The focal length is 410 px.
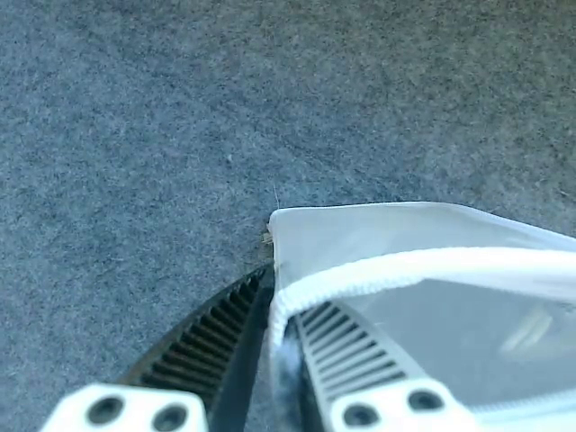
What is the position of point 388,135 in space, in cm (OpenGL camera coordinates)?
(6.3, 5.2, -25.9)

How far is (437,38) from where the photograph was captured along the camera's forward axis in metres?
0.27

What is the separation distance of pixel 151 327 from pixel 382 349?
0.17 metres

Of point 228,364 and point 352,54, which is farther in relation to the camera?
point 352,54

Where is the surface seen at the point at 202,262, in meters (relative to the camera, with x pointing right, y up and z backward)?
(-0.052, -0.027, -0.242)

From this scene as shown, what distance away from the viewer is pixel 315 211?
0.810ft

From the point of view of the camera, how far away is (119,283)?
0.24 m

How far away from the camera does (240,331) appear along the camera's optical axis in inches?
4.24

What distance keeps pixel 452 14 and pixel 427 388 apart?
272mm

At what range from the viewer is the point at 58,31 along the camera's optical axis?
26.2 cm

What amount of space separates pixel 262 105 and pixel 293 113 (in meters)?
0.02

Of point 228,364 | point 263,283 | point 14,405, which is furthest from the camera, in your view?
point 14,405

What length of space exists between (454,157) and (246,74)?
0.14 meters

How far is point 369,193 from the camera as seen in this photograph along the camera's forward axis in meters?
0.25

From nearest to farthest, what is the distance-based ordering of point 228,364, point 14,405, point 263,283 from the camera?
point 228,364 → point 263,283 → point 14,405

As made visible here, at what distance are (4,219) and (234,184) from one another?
0.449ft

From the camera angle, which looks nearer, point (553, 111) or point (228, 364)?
point (228, 364)

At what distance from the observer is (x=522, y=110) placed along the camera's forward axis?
10.48 inches

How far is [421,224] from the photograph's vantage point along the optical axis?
23.0 centimetres

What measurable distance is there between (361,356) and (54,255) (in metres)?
0.21

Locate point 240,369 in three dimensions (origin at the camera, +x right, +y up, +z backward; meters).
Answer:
(-0.012, -0.039, -0.104)

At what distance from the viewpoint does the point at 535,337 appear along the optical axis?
24.0cm
